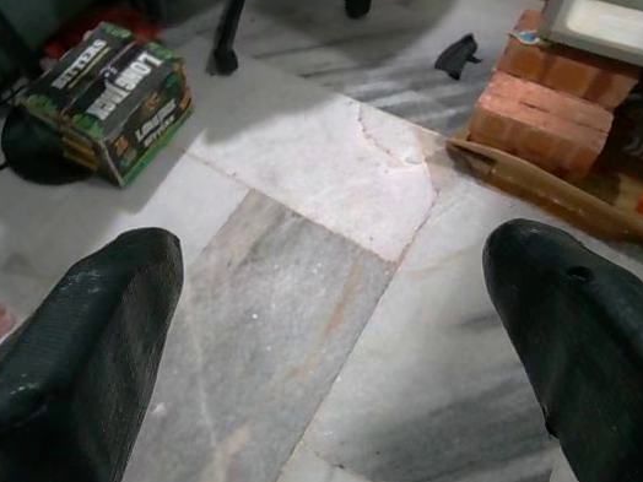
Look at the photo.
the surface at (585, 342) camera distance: 7.0 centimeters
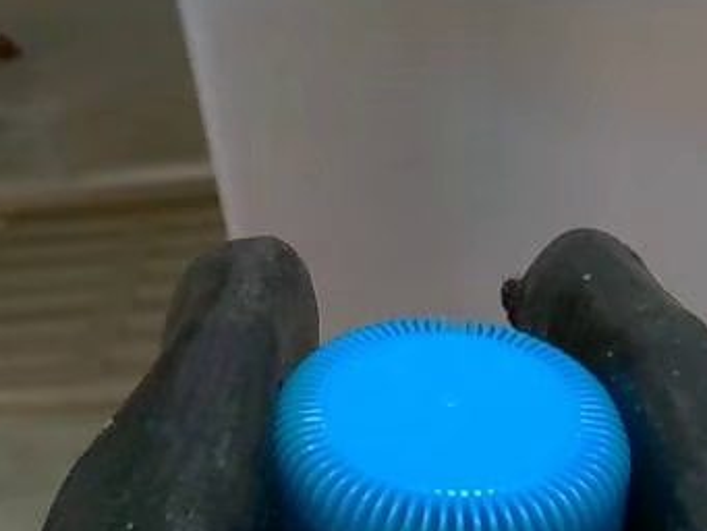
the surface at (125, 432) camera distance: 6.5 centimeters
